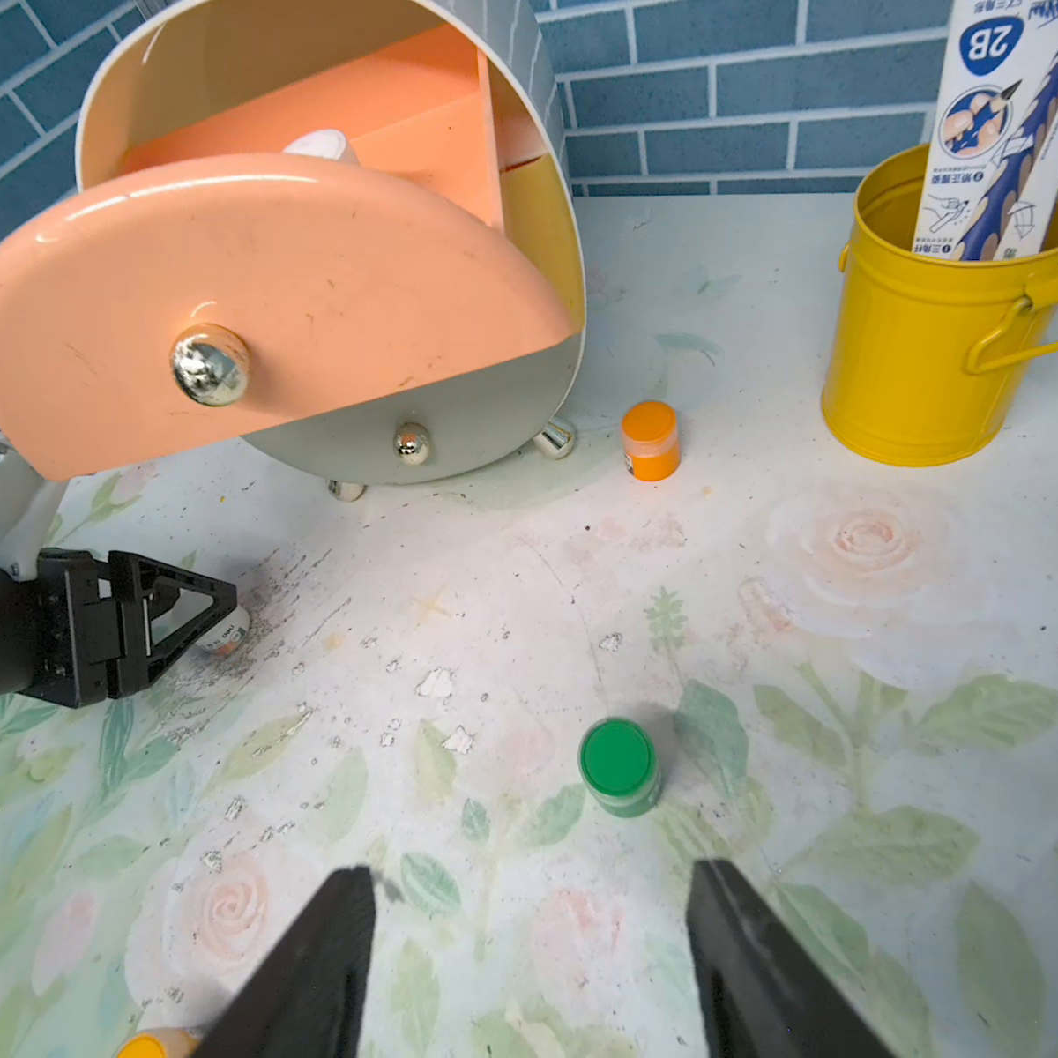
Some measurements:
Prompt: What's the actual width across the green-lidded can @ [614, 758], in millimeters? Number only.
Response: 33

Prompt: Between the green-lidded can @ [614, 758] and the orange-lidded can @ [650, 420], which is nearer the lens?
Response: green-lidded can

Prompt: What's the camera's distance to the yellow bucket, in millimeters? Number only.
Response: 264

